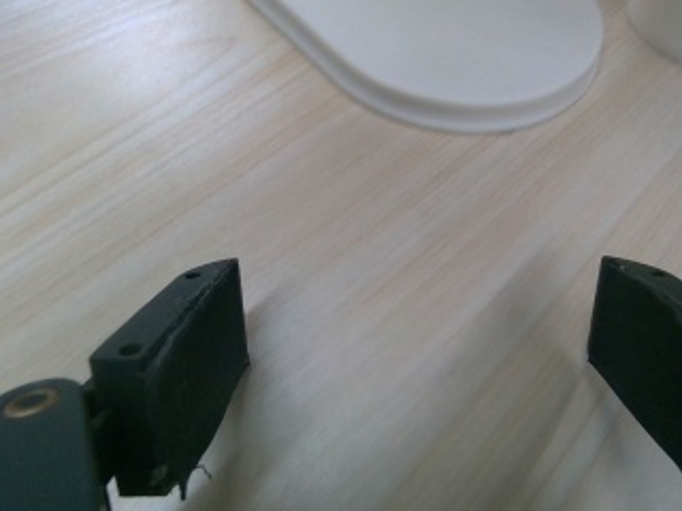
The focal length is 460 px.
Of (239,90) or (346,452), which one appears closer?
(346,452)

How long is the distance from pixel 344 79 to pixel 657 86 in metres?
0.110

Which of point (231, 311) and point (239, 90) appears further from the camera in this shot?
point (239, 90)

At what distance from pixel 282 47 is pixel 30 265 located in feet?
0.331

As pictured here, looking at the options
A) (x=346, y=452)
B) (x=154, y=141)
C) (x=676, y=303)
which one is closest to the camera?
(x=676, y=303)

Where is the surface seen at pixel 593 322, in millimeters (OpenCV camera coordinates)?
(51, 14, 90)

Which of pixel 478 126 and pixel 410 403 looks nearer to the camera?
pixel 410 403

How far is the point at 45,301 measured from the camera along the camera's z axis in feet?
0.373

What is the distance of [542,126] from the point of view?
0.143 meters

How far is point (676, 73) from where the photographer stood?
157 mm

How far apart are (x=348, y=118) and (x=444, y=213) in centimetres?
4.4

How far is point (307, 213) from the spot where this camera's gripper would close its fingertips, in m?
0.035

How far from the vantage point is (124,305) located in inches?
4.47

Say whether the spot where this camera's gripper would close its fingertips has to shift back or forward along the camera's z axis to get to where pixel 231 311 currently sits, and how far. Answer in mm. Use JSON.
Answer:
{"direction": "back", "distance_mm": 28}

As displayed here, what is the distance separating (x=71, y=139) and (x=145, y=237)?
1.68 inches

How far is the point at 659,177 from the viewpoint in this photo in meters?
0.134

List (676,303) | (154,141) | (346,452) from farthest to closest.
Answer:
(154,141) > (346,452) > (676,303)

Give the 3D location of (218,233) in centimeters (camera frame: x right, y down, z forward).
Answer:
(-3.2, -0.6, 12.3)

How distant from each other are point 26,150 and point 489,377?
5.47 inches

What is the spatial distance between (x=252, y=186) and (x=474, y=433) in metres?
0.085

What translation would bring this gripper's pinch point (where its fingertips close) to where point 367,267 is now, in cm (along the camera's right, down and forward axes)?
(-1.1, -0.5, 0.6)

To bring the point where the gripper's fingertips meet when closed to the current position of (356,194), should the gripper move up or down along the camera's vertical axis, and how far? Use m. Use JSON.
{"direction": "up", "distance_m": 0.025}

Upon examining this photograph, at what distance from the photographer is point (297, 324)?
0.365 feet

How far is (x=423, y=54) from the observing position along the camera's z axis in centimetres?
14.8

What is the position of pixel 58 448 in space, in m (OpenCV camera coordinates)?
(-0.029, 0.020, 0.049)

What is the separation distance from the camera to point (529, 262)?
119 mm

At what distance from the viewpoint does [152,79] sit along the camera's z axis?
0.493ft
